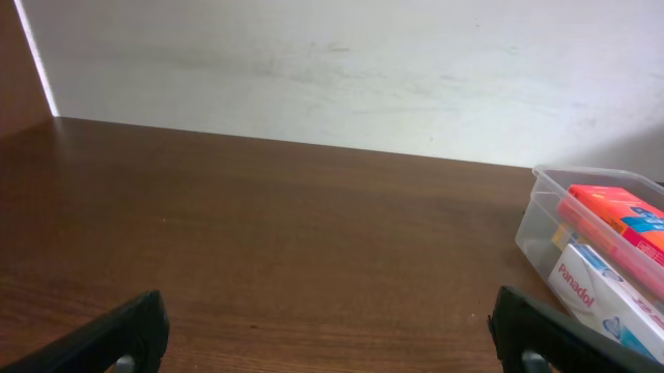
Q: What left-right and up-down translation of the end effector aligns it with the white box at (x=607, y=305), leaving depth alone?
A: 9.4 inches right and 5.8 inches down to line up with the white box at (x=607, y=305).
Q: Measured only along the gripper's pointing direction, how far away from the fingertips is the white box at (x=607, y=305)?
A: Approximately 5.7 inches.
